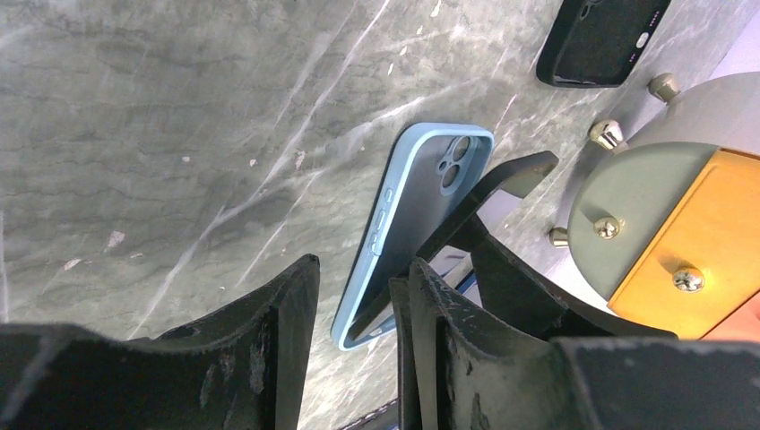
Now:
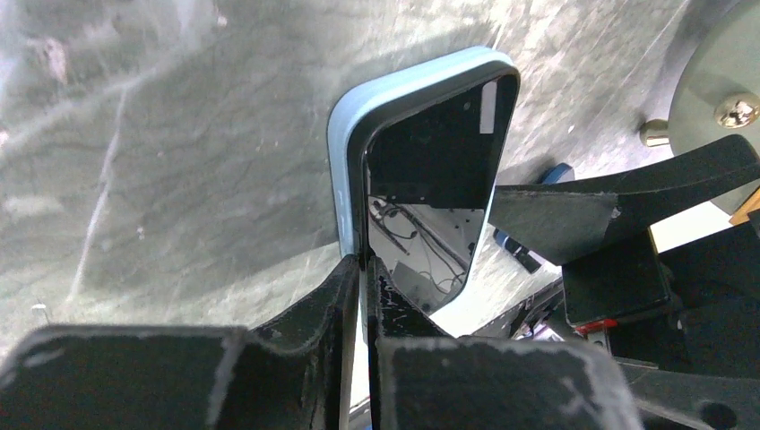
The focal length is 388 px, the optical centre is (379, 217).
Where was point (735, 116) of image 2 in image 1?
[605, 231]
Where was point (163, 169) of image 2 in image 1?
[309, 217]
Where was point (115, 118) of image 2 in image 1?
[305, 188]
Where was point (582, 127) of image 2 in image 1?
[513, 226]
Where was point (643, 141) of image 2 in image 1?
[551, 241]
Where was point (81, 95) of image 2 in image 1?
[299, 175]
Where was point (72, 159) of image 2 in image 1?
[280, 205]
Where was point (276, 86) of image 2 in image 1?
[370, 181]
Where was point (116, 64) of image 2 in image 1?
[318, 164]
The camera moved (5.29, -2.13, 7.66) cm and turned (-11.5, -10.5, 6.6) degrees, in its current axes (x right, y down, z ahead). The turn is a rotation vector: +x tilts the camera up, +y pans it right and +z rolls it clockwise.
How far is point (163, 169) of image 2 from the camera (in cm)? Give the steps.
Match in image 1: (309, 217)
Lens distortion: small
Without the rotation = (309, 217) rotated by (11.5, 10.5, -6.6) degrees = (376, 143)
Parallax in x = 376 - 163 = 213 px
Pixels from centre = 376 - 379 = -3 px
Depth = (focal length * move right - pixels from centre * move ahead) / parallax = (388 * 5.29 - (-3) * 7.66) / 213 = (2052.52 - (-22.98)) / 213 = 2075.5 / 213 = 9.7 cm
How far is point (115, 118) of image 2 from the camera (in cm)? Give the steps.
Match in image 1: (305, 188)
Lens distortion: small
Without the rotation = (305, 188) rotated by (11.5, 10.5, -6.6) degrees = (368, 114)
Parallax in x = 368 - 115 = 253 px
Pixels from centre = 368 - 379 = -11 px
Depth = (focal length * move right - pixels from centre * move ahead) / parallax = (388 * 5.29 - (-11) * 7.66) / 253 = (2052.52 - (-84.26)) / 253 = 2136.78 / 253 = 8.4 cm
